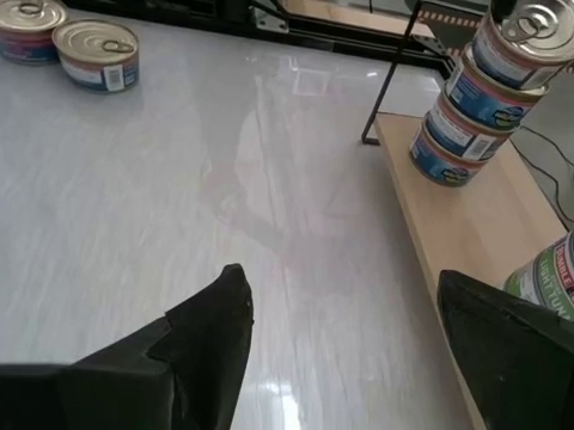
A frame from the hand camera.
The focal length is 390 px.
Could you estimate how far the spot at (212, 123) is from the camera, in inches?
It's roughly 18.6 in from the lens.
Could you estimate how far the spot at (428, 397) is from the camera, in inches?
It's roughly 12.7 in from the lens.
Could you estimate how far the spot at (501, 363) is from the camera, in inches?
It's roughly 2.9 in from the lens.
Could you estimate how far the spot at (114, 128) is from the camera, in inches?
It's roughly 17.1 in from the lens.
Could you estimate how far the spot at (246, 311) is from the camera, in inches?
It's roughly 3.8 in from the lens.
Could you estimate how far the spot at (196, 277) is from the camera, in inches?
It's roughly 13.7 in from the lens.
